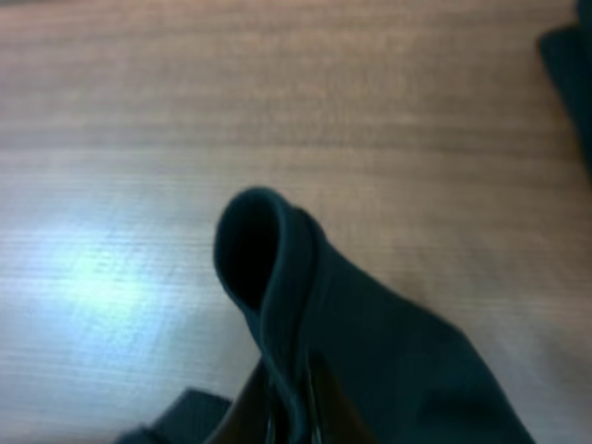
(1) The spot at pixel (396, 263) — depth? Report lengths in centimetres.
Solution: 17.2
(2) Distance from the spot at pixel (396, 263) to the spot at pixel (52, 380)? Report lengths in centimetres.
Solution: 16.9
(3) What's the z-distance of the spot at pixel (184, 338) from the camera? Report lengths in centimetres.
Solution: 18.2
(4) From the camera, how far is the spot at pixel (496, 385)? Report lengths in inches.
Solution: 6.1
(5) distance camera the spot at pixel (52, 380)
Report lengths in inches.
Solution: 7.4
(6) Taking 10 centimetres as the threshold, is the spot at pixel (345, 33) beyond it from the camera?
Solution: Yes
